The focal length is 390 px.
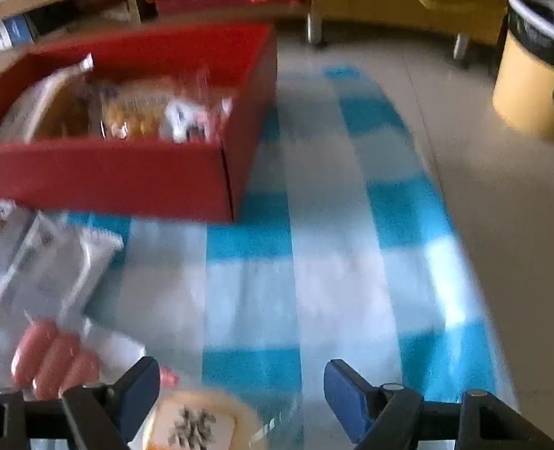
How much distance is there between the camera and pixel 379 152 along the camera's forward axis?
0.292m

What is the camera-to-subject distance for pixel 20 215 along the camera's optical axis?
25.9 cm

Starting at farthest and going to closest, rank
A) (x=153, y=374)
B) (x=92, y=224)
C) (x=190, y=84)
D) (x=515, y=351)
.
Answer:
(x=515, y=351)
(x=190, y=84)
(x=92, y=224)
(x=153, y=374)

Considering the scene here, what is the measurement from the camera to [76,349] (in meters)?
0.186

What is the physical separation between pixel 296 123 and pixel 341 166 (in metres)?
0.063

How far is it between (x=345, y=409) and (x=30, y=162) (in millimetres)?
244

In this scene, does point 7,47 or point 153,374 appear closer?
point 153,374

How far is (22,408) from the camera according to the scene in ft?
0.213

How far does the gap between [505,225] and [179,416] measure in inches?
24.00

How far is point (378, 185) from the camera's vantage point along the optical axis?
271mm

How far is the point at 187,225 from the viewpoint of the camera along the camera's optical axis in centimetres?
25.8

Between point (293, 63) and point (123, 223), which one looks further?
point (293, 63)

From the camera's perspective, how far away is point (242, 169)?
252 millimetres

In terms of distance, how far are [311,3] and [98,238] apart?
0.728 metres

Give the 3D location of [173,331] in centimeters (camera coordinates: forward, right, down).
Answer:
(21.4, -6.0, 6.1)

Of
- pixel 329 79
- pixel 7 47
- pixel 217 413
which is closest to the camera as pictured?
pixel 217 413

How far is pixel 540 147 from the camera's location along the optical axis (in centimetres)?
69.6

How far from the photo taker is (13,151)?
21.7 centimetres

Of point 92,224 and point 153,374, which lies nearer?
point 153,374

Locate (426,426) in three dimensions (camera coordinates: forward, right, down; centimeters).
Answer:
(7.9, 3.7, 4.6)

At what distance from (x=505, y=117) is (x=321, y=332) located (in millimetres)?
790

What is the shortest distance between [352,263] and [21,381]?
8.23 inches

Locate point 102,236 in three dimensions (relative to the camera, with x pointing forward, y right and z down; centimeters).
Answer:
(23.1, -11.0, 0.5)
